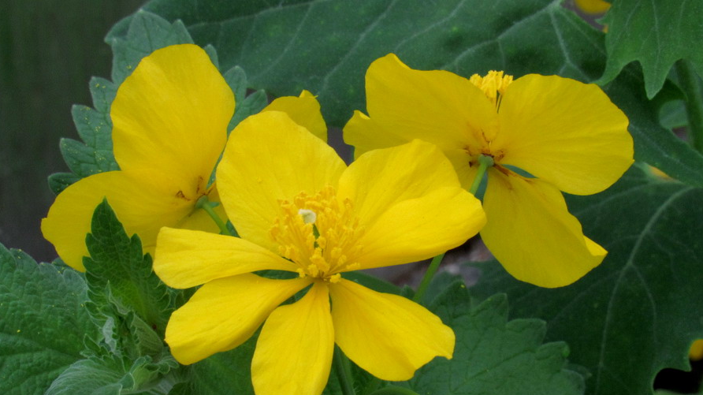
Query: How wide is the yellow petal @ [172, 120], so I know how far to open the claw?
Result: 1.2 cm
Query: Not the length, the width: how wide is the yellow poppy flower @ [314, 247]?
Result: 2.6 cm
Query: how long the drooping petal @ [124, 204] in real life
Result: 1.3 cm
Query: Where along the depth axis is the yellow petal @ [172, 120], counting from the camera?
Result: 11.6 cm
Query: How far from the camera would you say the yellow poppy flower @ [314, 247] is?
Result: 11.3 cm
